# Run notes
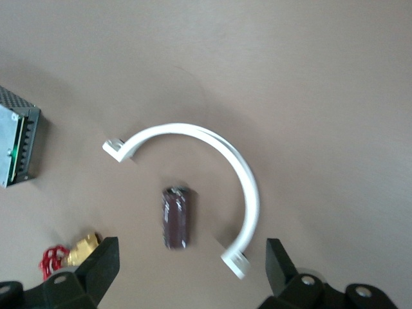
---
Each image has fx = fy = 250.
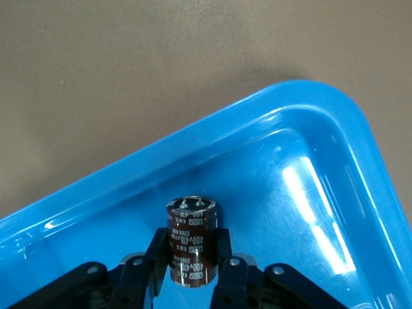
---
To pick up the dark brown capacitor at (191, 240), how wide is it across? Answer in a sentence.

It's about 2.8 cm across.

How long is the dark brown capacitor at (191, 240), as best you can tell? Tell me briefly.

Somewhere around 5.2 cm.

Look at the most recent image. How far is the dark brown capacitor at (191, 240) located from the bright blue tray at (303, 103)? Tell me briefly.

9.2 cm or so.

